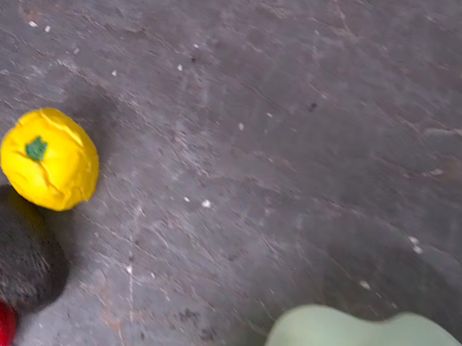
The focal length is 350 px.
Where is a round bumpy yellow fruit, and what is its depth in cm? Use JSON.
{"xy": [50, 160], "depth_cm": 22.4}
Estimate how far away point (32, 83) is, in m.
0.294
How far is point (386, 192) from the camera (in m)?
0.285
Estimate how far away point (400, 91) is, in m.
0.302
